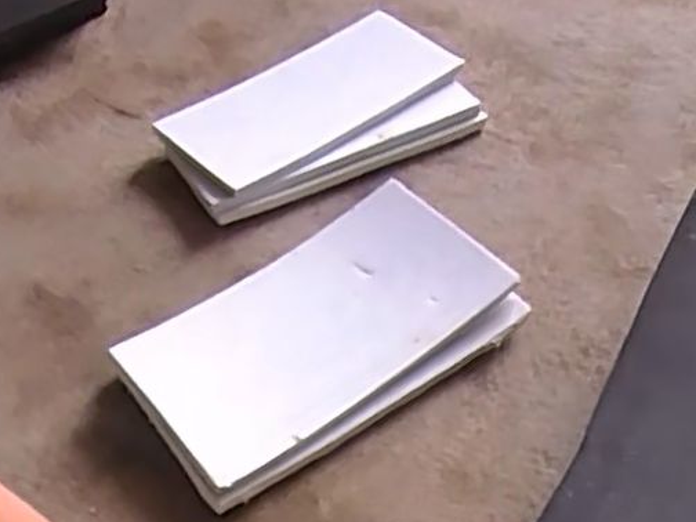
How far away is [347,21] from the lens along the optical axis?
0.962 metres

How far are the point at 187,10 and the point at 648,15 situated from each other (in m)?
0.506

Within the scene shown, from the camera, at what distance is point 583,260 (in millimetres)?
776

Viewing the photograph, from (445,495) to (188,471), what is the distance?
0.174 metres

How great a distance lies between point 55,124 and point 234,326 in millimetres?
321

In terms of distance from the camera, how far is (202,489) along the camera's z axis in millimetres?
608

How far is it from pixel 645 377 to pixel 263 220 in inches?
13.30

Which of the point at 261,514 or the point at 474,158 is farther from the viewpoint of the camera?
the point at 474,158

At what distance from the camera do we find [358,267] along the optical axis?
2.398 feet

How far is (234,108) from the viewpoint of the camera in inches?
33.38

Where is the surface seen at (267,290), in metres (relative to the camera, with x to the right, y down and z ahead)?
(-0.063, 0.023, 0.710)

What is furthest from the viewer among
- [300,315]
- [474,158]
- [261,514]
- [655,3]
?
[655,3]

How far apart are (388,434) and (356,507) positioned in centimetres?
5.9

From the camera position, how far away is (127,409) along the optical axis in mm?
663

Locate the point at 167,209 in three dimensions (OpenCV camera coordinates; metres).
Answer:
(-0.157, -0.045, 0.799)

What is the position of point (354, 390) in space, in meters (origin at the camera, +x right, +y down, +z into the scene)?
(0.004, 0.090, 0.653)

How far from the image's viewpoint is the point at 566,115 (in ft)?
2.968

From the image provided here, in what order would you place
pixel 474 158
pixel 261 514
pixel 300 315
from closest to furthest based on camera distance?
1. pixel 261 514
2. pixel 300 315
3. pixel 474 158

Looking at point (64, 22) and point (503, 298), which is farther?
point (64, 22)

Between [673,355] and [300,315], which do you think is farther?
[300,315]

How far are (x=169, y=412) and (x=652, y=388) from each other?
0.316 m

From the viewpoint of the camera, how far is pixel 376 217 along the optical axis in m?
0.768

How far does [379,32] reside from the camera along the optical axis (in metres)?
0.935
